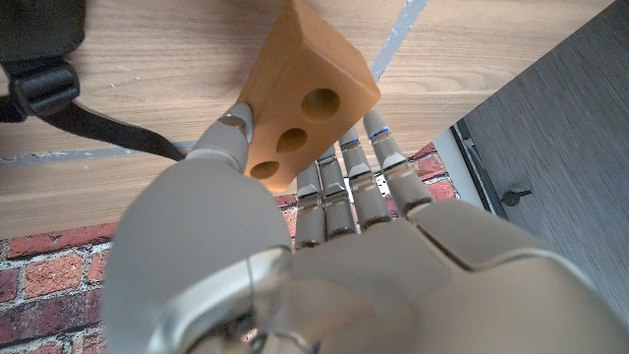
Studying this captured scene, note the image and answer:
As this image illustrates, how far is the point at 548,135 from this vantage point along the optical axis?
1.124m

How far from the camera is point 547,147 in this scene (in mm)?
1132

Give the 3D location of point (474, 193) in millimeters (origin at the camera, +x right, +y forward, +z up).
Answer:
(1137, 1511, -67)

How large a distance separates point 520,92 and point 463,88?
1.393 metres

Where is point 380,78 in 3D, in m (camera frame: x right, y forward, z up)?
(0.078, 0.239, 0.105)

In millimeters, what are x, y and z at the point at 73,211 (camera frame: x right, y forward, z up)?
(-403, 373, -46)

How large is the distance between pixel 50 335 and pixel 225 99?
516 millimetres

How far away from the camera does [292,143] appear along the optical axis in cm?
13.6

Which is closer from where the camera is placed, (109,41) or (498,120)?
(109,41)

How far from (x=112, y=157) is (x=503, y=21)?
441 millimetres

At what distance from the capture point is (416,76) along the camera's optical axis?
249 millimetres

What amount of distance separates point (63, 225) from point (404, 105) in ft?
2.087

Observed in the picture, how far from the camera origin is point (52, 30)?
0.364ft

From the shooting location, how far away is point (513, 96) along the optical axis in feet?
4.130

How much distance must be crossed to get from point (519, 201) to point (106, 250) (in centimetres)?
183.2

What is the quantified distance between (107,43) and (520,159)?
1732 millimetres

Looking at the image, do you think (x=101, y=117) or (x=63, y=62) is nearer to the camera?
(x=63, y=62)

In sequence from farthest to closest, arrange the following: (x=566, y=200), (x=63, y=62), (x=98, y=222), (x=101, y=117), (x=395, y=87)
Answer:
(x=566, y=200) > (x=98, y=222) > (x=395, y=87) > (x=101, y=117) > (x=63, y=62)

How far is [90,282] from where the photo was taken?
41.8 centimetres

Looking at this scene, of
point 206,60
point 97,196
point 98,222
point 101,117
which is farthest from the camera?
point 98,222

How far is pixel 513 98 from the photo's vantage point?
1260mm

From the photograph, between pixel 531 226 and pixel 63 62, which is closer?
pixel 63 62

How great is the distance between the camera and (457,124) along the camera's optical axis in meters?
1.582
